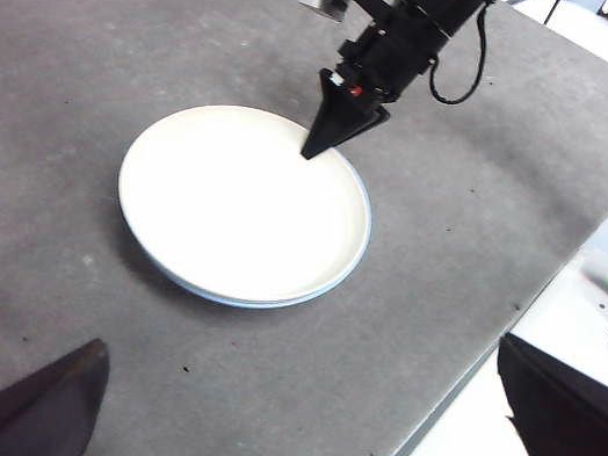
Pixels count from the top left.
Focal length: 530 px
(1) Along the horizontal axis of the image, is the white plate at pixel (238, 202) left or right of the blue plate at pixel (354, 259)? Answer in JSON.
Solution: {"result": "left"}
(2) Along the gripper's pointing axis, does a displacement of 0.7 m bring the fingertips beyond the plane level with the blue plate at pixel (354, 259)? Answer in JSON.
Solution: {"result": true}
